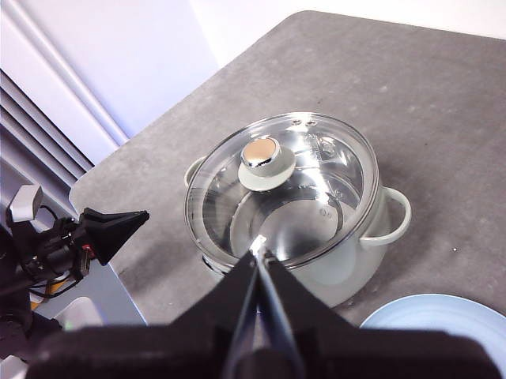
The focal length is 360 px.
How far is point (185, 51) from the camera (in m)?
1.447
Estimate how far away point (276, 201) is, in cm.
55.0
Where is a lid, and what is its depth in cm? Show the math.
Location: (285, 165)
Opposite edges: (193, 238), (369, 146)
Apparent size = √((369 - 193)² + (238 - 146)²) = 199 px
Physical size ≈ 22.8 cm
Depth = focal length × physical size / apparent size = 360 × 22.8 / 199 = 41.2 cm
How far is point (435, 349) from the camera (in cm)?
5.4
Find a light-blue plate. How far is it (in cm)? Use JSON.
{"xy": [459, 316], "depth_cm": 38.4}
